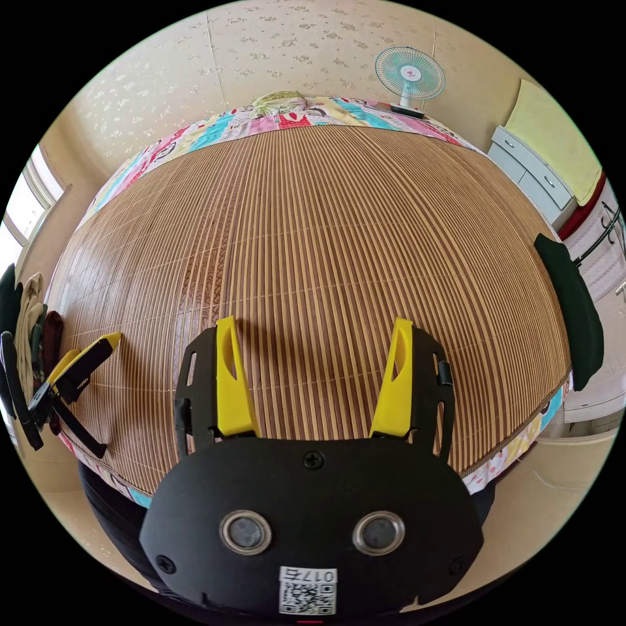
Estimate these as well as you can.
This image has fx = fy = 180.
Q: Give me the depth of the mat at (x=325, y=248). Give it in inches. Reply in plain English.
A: The mat at (x=325, y=248) has a depth from the camera of 7.1 inches.
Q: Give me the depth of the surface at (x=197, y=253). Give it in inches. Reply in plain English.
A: The surface at (x=197, y=253) has a depth from the camera of 7.4 inches.
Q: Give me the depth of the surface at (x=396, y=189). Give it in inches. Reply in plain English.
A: The surface at (x=396, y=189) has a depth from the camera of 8.7 inches.
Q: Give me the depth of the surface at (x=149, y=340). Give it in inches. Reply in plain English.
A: The surface at (x=149, y=340) has a depth from the camera of 6.0 inches.
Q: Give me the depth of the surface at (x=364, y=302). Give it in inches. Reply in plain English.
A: The surface at (x=364, y=302) has a depth from the camera of 6.2 inches.
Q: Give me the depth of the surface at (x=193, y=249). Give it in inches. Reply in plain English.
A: The surface at (x=193, y=249) has a depth from the camera of 7.5 inches.
